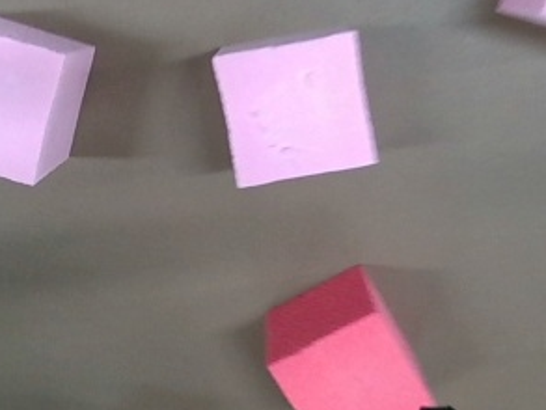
| depth at the spot at (x=177, y=200) (mm) | 386 |
| true distance the spot at (x=176, y=34) to the red block @ (x=353, y=362) (mm) | 184 |
| est. distance the spot at (x=381, y=310) to the spot at (x=472, y=369) (mm) | 90 |
| the red block @ (x=353, y=362) camera distance (mm) | 349 |
